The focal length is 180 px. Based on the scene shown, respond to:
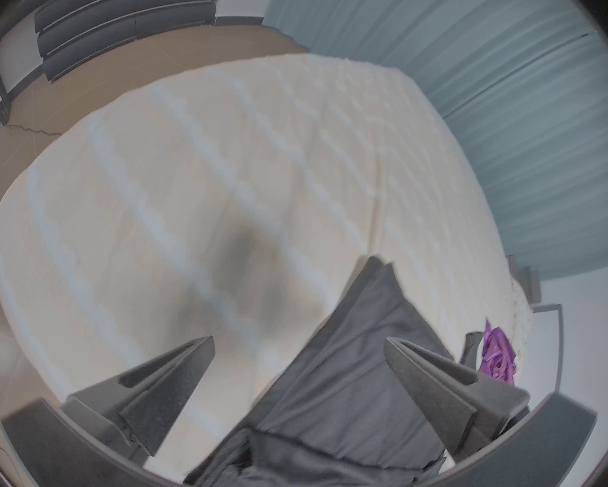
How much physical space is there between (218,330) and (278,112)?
0.789 ft

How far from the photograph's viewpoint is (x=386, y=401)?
0.167m

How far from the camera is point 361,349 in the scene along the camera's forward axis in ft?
0.534

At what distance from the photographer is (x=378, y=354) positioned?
17.1 cm

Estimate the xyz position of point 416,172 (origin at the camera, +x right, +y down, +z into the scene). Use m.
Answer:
(0.233, -0.149, 0.338)

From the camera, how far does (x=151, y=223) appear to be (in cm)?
11.6

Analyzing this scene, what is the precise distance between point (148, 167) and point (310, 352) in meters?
0.209

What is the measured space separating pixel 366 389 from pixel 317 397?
0.063 m

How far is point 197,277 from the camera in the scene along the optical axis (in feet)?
0.413

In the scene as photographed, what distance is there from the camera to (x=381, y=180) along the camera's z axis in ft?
0.857

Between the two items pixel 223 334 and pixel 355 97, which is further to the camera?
pixel 355 97

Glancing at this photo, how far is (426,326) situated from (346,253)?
17.1 cm

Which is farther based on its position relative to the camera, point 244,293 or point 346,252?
point 346,252

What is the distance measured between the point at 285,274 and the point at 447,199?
467 millimetres

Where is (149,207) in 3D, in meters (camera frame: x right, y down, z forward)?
(-0.120, -0.029, 0.117)

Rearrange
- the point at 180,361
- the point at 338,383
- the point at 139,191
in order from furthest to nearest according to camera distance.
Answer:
1. the point at 338,383
2. the point at 139,191
3. the point at 180,361

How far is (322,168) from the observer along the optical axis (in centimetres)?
21.2

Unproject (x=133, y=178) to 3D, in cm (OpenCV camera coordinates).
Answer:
(-13.7, -5.4, 11.2)

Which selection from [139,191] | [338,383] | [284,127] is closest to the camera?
[139,191]

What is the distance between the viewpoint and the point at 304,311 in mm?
159

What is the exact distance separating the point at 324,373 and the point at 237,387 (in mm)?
75

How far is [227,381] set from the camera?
11.5cm

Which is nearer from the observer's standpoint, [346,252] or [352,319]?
[352,319]
